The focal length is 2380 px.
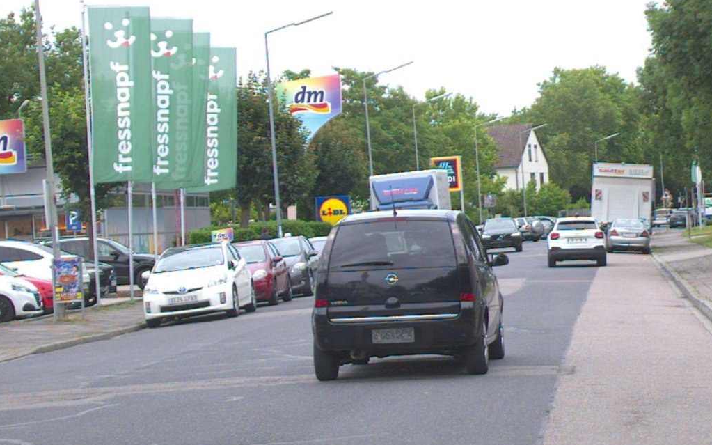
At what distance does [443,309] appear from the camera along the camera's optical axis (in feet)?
72.1

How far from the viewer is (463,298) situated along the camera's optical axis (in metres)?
22.0

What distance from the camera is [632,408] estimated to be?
742 inches

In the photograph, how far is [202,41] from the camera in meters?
58.1

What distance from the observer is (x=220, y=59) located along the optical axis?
61.2 metres

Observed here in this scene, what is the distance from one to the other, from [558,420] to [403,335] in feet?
14.0

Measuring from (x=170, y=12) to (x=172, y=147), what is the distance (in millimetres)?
3093

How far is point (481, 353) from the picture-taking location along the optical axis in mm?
22432

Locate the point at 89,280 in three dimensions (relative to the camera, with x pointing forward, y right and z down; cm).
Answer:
(4818, -534, 117)

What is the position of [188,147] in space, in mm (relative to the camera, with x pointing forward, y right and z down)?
(58244, -4052, -1792)

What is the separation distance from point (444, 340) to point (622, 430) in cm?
524

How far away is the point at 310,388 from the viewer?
72.4 feet

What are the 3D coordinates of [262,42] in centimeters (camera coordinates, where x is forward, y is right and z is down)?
(6533, -255, -488)

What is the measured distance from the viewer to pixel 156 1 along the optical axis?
5470cm

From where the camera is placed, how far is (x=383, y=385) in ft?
71.6
